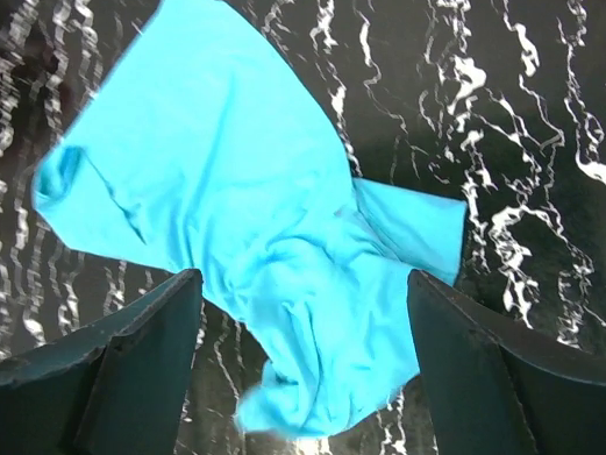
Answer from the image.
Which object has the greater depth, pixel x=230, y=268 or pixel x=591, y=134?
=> pixel x=230, y=268
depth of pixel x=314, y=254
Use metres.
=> around 0.400 m
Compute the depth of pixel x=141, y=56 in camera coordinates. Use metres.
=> around 0.566 m
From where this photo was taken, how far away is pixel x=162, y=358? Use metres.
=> around 0.111 m
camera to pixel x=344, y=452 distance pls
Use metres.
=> around 0.387 m
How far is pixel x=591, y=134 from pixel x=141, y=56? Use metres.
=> around 0.501 m
